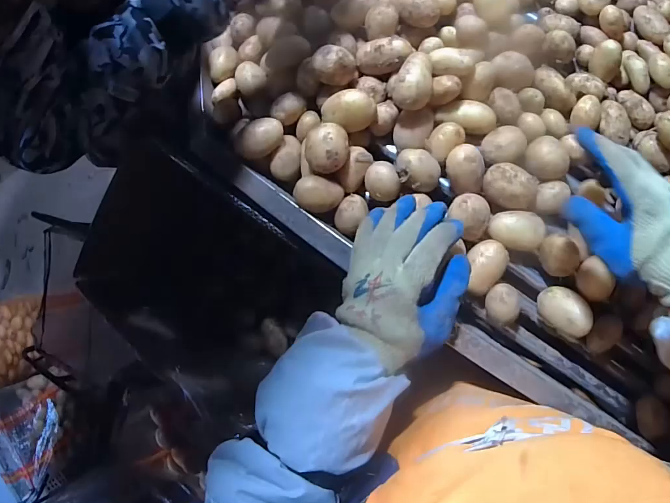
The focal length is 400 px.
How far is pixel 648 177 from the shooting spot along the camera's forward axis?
9.63 inches

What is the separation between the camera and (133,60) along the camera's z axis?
0.280m

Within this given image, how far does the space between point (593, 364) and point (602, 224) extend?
8.19 inches

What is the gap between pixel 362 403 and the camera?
1.021 ft

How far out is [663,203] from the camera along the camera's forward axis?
9.11 inches

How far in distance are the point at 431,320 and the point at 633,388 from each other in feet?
0.965

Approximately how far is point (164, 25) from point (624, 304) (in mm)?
559

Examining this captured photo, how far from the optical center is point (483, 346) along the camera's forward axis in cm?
36.9

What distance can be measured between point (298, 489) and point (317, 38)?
47.2 cm

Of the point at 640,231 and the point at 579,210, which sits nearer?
the point at 640,231

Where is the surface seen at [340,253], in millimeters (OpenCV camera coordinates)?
(5, 2, 411)

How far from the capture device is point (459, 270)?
35.1 cm

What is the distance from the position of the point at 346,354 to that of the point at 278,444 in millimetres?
100

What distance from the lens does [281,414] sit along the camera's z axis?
0.314 metres

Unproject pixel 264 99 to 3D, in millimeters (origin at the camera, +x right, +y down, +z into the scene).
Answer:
(-93, -183, 467)

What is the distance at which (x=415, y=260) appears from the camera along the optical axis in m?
0.333

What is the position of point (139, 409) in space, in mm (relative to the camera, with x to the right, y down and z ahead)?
(-389, 293, 664)

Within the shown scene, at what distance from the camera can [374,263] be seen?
1.153 ft

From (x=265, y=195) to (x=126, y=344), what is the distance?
0.288 metres
